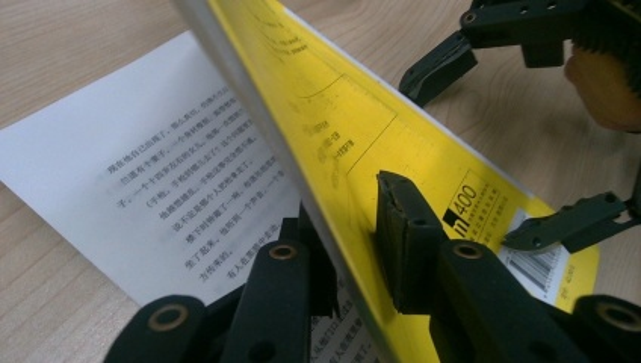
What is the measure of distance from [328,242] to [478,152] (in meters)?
0.14

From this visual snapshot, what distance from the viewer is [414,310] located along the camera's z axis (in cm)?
7.9

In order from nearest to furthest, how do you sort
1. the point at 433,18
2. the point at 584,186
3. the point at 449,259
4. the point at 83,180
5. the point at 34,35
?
the point at 449,259
the point at 83,180
the point at 34,35
the point at 584,186
the point at 433,18

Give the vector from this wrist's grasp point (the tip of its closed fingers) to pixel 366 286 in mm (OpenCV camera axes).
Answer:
(1, 19, -34)

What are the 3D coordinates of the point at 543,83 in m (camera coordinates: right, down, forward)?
(0.159, -0.069, 0.231)

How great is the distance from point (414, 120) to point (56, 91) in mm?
170

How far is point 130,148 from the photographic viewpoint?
14.0 centimetres

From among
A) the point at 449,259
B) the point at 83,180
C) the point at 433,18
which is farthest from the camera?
the point at 433,18

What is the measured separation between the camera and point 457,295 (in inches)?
2.41

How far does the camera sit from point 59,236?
120 mm

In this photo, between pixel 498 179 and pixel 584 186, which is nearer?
pixel 498 179

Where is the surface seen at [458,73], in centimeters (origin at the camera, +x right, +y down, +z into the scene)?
(7.9, -6.1, 18.4)

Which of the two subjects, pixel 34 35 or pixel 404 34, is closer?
pixel 34 35

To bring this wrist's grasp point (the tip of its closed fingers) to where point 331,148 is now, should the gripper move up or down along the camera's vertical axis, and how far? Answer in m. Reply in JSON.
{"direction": "up", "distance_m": 0.020}

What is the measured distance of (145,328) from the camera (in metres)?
0.05

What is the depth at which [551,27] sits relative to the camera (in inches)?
6.15

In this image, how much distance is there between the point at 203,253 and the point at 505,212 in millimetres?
144

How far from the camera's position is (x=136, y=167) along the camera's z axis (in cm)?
13.8

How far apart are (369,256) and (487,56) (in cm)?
20.4

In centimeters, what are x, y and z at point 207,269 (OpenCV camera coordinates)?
(-4.4, 3.5, 12.8)

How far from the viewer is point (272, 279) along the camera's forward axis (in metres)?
0.06

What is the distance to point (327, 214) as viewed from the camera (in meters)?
0.08

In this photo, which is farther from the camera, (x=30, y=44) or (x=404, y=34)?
(x=404, y=34)

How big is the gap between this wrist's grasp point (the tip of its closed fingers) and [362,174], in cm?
3.1

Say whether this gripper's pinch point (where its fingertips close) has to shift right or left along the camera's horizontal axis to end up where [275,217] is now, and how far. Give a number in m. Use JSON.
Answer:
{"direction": "left", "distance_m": 0.030}

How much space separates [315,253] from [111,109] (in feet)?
0.41
